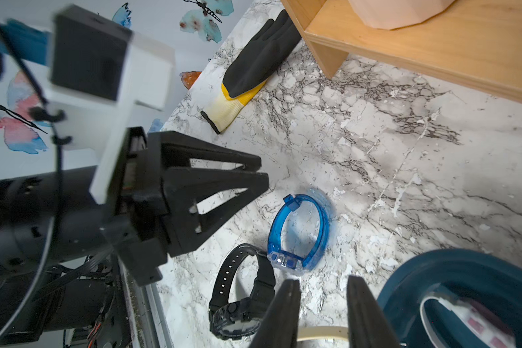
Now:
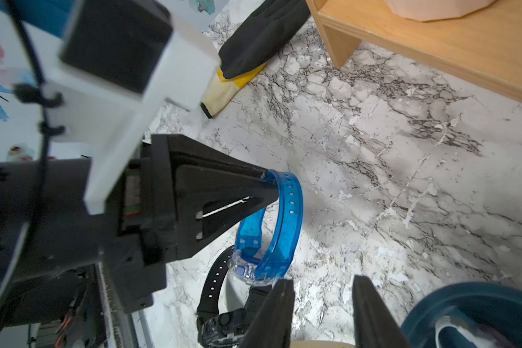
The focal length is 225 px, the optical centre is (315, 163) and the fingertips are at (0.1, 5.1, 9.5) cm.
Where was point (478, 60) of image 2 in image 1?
[438, 57]
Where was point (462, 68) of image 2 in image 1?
[424, 66]
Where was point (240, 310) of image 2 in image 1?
[246, 299]
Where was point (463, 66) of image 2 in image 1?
[425, 63]
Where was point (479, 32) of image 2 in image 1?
[439, 34]
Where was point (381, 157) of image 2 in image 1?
[370, 154]
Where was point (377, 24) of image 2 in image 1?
[354, 36]
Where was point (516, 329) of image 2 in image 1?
[492, 296]
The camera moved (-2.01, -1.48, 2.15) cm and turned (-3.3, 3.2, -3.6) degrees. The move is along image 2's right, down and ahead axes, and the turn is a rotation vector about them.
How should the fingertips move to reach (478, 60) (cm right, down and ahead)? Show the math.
Same point in image 1: (438, 57)
Lens distortion: small
Corrected for the turn = (438, 57) rotated by (3.3, -3.2, 3.6) degrees = (432, 52)
Disparity in x = 432 - 478 = -46 px
Pixels from centre = 432 - 315 = 117 px
Depth = (focal length * move right - pixels from centre * move ahead) / disparity = (225 * (-2.01) - 117 * 2.15) / (-46) = (-452.25 - 251.55) / (-46) = -703.8 / (-46) = 15.3 cm
Right of the camera ~ 11.1 cm
Down from the camera ~ -6.6 cm
From the fingertips = (right, down, depth) - fingertips = (11.1, -6.6, 15.3) - (0.1, 5.1, 9.5) = (11.0, -11.7, 5.8) cm
Would the fingertips close on that exact spot? no
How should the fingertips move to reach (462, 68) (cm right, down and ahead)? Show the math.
Same point in image 1: (424, 66)
Lens distortion: small
Corrected for the turn = (424, 66) rotated by (3.3, -3.2, 3.6) degrees = (418, 60)
Disparity in x = 418 - 462 = -44 px
Pixels from centre = 418 - 315 = 103 px
Depth = (focal length * move right - pixels from centre * move ahead) / disparity = (225 * (-2.01) - 103 * 2.15) / (-44) = (-452.25 - 221.45) / (-44) = -673.7 / (-44) = 15.3 cm
Right of the camera ~ 10.0 cm
Down from the camera ~ -6.0 cm
From the fingertips = (right, down, depth) - fingertips = (10.0, -6.0, 15.3) - (0.1, 5.1, 9.5) = (9.9, -11.1, 5.8) cm
Would the fingertips close on that exact spot? no
